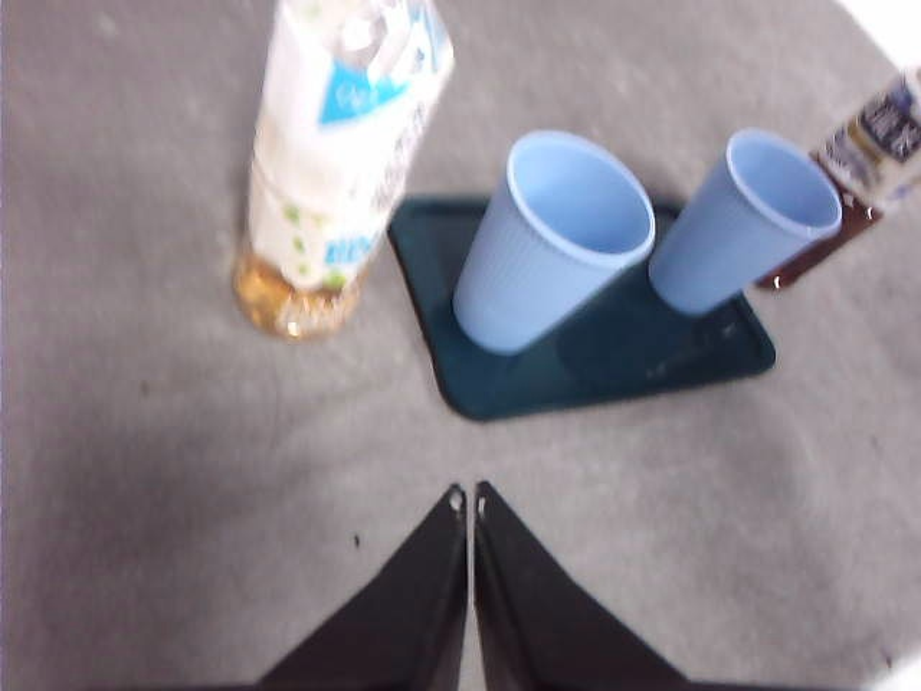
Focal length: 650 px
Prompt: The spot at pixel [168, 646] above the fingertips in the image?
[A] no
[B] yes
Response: A

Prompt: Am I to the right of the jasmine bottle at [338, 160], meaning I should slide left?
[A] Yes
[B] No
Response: A

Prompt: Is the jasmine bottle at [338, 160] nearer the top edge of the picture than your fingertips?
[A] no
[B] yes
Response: B

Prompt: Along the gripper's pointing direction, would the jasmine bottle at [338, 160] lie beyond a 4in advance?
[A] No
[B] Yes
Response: B

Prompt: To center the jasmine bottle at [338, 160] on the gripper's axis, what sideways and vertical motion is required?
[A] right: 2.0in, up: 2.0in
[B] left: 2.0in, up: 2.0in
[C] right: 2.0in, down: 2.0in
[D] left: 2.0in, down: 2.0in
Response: B

